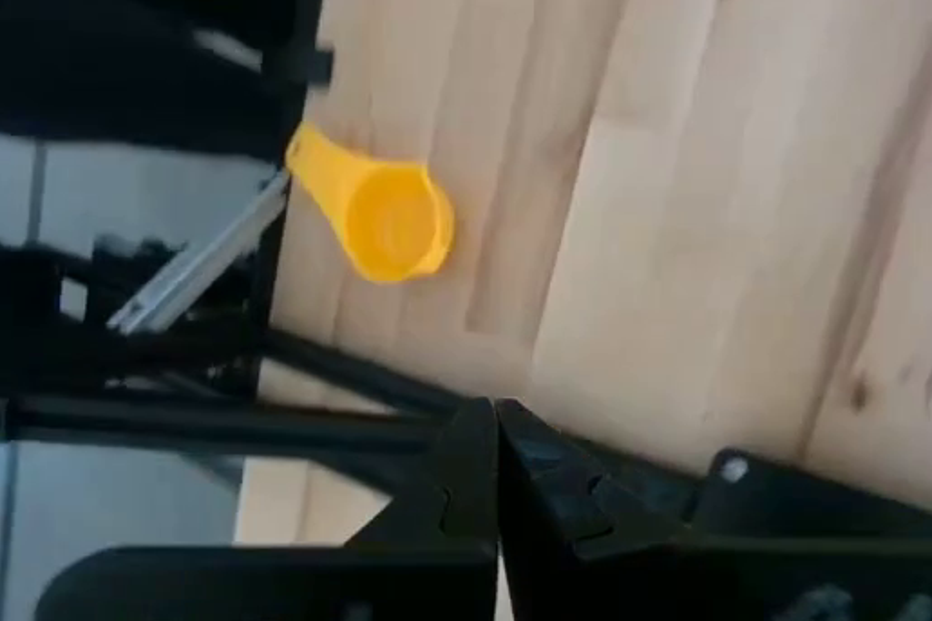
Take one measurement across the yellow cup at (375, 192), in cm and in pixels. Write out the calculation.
Real span ≈ 6.3 cm
Endpoints: (329, 223), (417, 165)
Span in the image = √((417 - 329)² + (223 - 165)²) = 105 px
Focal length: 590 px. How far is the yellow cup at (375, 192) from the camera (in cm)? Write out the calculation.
Depth = focal length · real span / span in the image = 590 · 6.3 / 105 = 35.4 cm
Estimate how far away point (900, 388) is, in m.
0.252
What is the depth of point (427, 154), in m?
0.352
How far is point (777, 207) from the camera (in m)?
0.269
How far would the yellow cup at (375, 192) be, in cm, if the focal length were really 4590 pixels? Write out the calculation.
Depth = focal length · real span / span in the image = 4590 · 6.3 / 105 = 275.4 cm
